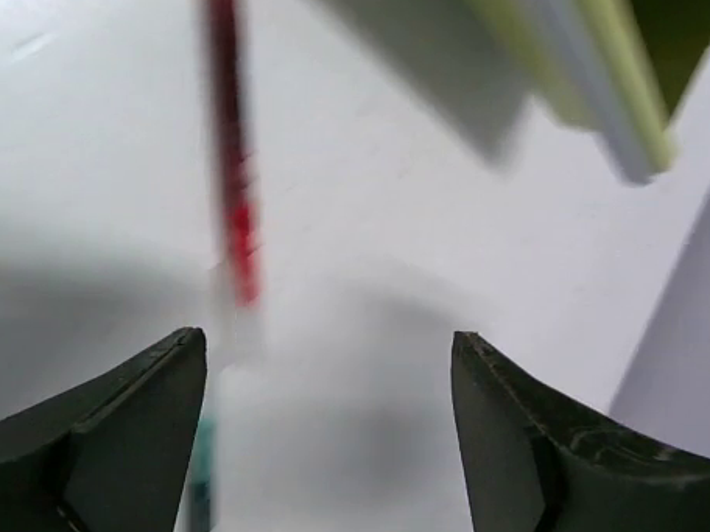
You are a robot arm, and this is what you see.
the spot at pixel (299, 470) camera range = 28.9 centimeters
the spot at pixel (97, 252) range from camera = 17.6 centimeters
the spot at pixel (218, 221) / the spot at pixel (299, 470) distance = 14.2 centimeters
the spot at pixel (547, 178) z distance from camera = 36.9 centimeters
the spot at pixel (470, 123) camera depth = 28.9 centimeters
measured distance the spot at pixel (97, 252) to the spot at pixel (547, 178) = 27.5 centimeters
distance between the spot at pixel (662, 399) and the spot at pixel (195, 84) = 69.4 centimeters
